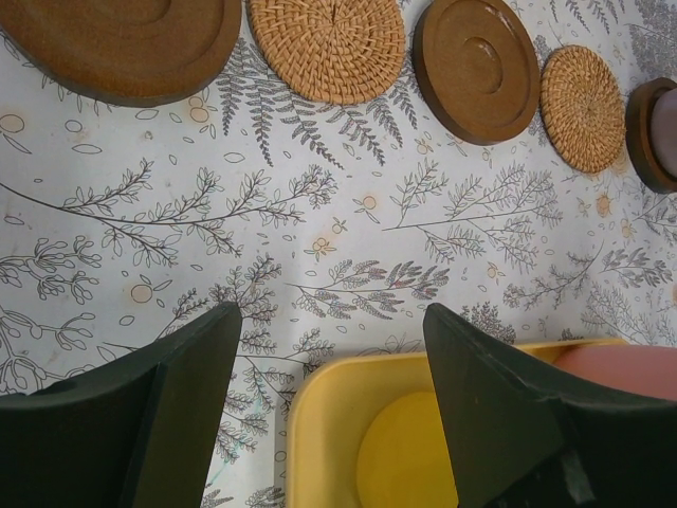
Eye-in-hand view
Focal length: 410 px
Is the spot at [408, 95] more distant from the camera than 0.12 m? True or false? True
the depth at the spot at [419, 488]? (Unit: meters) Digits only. 0.184
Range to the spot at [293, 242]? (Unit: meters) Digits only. 0.226
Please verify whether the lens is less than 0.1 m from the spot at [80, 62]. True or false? False
